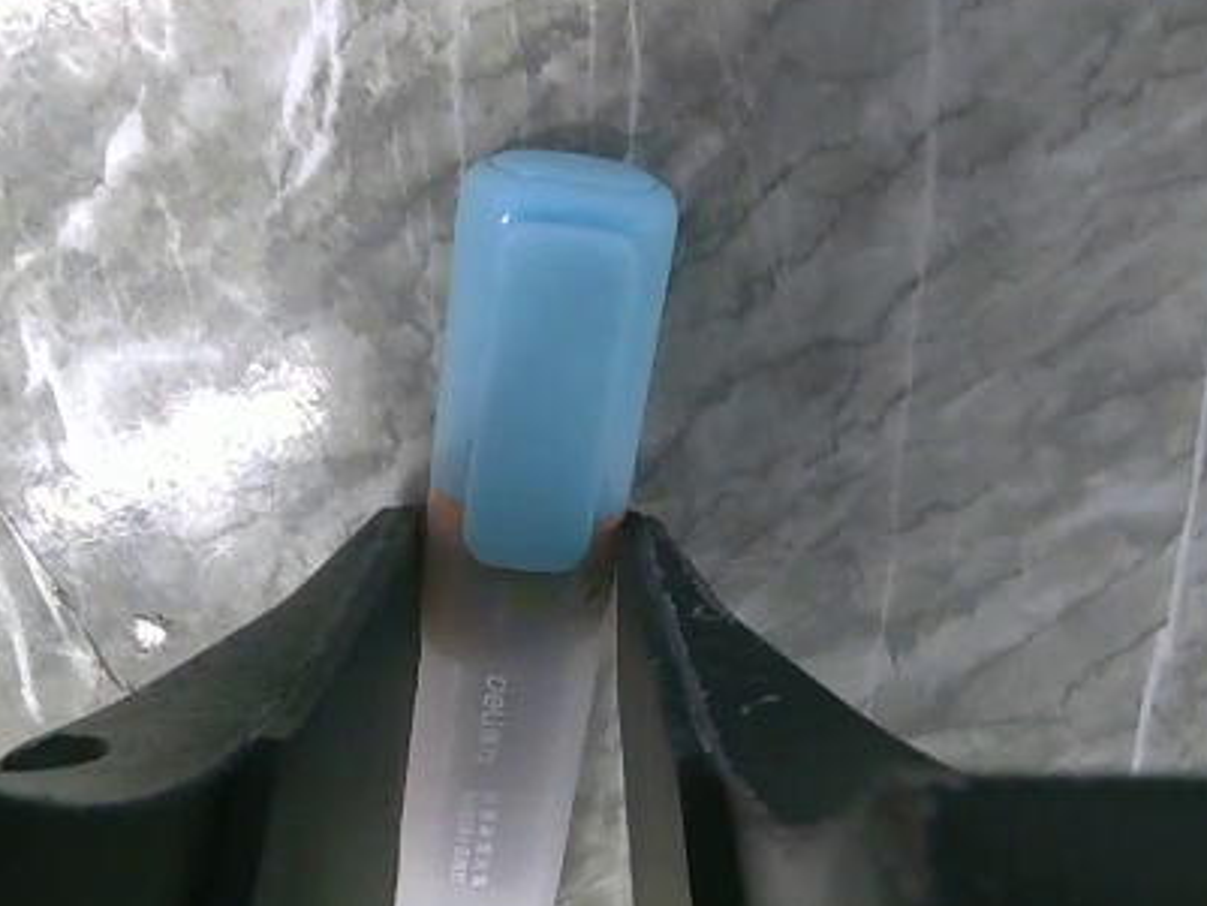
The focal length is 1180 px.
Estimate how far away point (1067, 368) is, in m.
0.146
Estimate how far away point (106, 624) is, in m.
0.158
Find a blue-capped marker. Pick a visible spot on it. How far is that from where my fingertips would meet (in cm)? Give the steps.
Where the fingertips would meet: pixel (524, 539), depth ≈ 14.9 cm
Blue-capped marker: pixel (564, 239), depth ≈ 12.2 cm
Ahead = object depth - fingertip depth = 12.2 - 14.9 = -2.7 cm
Right of the fingertips ≈ 0.5 cm
Down from the fingertips ≈ -3.4 cm
Total distance = sqrt(ahead^2 + right^2 + down^2) = sqrt((-2.7)^2 + 0.5^2 + (-3.4)^2) = 4.4 cm
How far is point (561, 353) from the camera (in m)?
0.127
